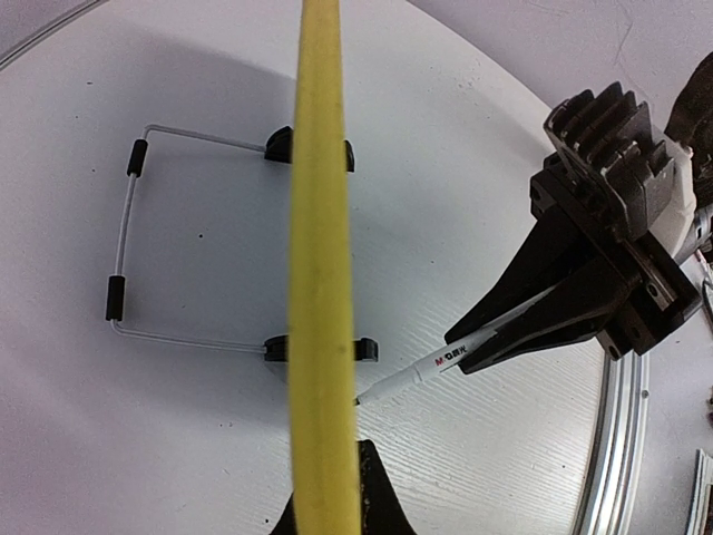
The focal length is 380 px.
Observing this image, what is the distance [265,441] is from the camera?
0.21 meters

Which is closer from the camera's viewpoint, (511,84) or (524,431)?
(524,431)

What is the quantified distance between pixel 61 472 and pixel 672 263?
0.33 meters

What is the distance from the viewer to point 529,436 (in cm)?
28.7

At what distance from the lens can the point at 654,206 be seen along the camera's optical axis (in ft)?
0.28

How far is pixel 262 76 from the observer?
1.067 feet

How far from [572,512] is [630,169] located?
372 mm

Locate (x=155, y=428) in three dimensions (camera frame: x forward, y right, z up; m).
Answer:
(0.191, -0.114, -0.100)

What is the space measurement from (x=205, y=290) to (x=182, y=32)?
10.75 inches

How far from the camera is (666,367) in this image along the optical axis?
1.347 ft

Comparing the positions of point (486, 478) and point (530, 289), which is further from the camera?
point (486, 478)

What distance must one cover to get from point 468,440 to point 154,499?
228 millimetres

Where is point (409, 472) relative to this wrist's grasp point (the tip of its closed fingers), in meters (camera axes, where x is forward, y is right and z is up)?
(0.145, 0.044, -0.098)

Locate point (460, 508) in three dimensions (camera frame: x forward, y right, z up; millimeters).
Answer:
(240, 87, -190)

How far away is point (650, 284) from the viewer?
12.5 centimetres

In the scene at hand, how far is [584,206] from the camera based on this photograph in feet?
0.48

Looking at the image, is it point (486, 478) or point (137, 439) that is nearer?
point (137, 439)

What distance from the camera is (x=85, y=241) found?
21.3 cm

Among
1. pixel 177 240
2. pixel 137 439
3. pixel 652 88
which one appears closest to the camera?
pixel 137 439

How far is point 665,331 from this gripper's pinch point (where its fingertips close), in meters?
0.14

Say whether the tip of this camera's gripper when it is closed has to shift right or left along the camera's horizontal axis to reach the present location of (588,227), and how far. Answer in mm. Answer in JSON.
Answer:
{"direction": "right", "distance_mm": 104}

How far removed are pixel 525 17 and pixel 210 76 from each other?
498 millimetres

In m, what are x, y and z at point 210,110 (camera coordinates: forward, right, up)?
(0.289, -0.116, 0.126)

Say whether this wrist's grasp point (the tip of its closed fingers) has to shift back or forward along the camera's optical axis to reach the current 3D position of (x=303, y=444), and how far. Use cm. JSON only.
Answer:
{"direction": "back", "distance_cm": 3.7}

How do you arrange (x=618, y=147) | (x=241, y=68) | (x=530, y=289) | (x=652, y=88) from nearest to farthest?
(x=618, y=147) → (x=530, y=289) → (x=241, y=68) → (x=652, y=88)

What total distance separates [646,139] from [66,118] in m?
0.36

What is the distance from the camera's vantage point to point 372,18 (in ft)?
1.45
